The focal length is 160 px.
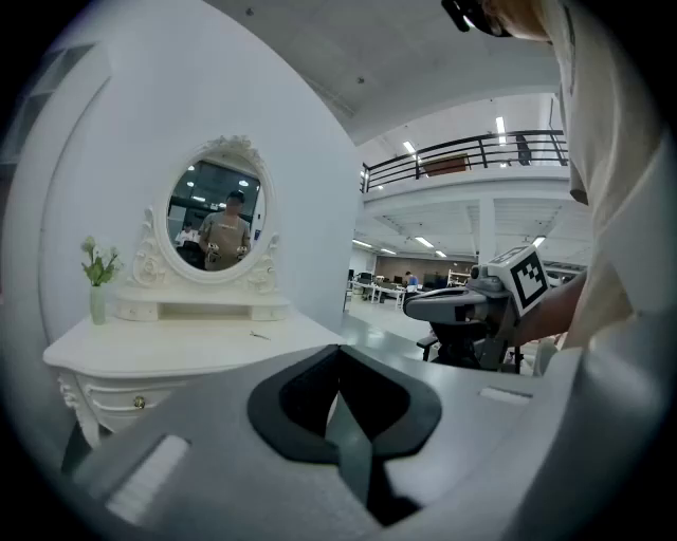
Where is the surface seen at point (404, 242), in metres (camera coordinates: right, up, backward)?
(1.986, 0.764, -4.590)

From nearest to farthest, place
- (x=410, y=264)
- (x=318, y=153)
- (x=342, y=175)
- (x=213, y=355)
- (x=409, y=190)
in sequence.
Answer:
(x=213, y=355)
(x=318, y=153)
(x=342, y=175)
(x=409, y=190)
(x=410, y=264)

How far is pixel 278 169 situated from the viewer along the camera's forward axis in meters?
0.784

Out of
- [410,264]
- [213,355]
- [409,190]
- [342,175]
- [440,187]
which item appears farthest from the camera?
[410,264]

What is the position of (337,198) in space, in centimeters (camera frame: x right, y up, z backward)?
(-0.6, 52.2, -113.8)

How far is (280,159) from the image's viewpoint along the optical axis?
2.566 ft

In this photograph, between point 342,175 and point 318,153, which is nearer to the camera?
point 318,153

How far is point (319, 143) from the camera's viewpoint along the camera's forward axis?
0.953 meters

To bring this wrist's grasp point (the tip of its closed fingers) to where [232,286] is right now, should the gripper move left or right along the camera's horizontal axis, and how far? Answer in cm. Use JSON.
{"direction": "left", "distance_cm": 52.6}

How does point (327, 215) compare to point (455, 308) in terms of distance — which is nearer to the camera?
point (455, 308)

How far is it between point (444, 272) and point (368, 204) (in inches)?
148.58

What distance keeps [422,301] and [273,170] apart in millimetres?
943

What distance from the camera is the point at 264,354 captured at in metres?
0.439

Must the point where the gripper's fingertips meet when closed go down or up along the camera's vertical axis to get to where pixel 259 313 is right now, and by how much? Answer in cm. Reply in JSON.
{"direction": "down", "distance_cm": 15.9}

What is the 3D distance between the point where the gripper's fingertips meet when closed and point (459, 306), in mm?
134

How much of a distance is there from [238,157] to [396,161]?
3.687m

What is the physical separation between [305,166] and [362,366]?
3.619ft

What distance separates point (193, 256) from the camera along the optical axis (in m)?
0.576

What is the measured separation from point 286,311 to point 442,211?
3.763 m

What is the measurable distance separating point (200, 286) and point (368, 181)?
13.627 ft

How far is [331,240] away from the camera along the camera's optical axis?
1.138 meters

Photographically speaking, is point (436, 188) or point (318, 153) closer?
point (318, 153)

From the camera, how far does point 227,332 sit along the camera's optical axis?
1.661 feet

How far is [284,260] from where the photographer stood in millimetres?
887

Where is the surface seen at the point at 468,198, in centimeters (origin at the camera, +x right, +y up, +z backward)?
(216.9, 117.2, -212.3)

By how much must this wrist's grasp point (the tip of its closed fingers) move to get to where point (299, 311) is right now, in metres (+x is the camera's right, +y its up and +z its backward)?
(-0.260, -0.230, -0.889)

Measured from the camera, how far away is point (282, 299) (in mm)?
799
